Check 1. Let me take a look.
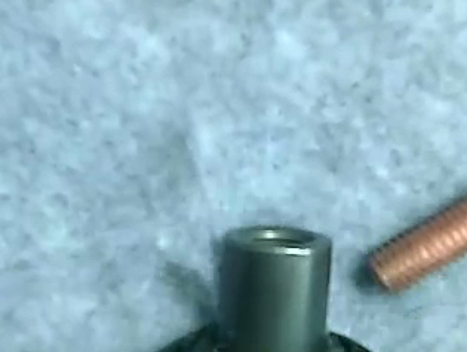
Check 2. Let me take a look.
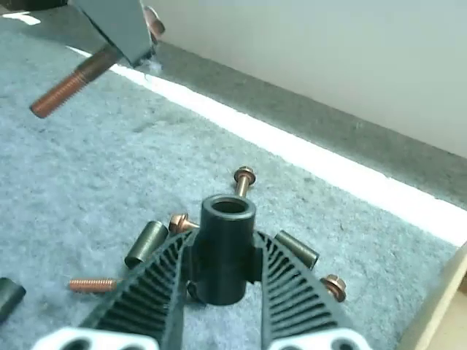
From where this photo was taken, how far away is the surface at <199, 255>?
11.3 centimeters.

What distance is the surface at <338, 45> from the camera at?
42.9 centimeters.

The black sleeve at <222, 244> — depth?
10.7 centimeters.

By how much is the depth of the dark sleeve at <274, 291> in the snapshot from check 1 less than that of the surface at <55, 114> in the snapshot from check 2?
26.3 centimeters.

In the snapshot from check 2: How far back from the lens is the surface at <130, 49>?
13.6 centimeters.

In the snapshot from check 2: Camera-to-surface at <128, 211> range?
27.1 centimeters.

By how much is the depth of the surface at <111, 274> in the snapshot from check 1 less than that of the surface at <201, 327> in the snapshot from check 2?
9.1 centimeters.

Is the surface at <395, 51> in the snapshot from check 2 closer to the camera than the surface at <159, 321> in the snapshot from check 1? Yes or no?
No.

